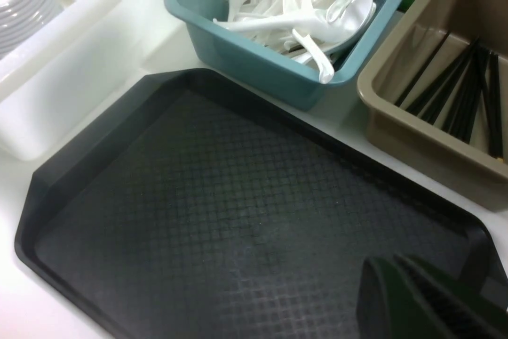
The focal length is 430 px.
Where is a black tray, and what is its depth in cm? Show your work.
Location: (209, 188)
Edges: (24, 203), (453, 203)
Span in pixels = 453 − 24 = 429 px
Physical span ≈ 44.1 cm
Distance from the camera = focal length × physical span ÷ span in pixels = 430 × 44.1 ÷ 429 = 44.2 cm
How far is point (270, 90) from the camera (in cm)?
51.4
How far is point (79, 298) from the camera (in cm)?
39.1
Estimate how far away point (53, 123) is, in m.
0.456
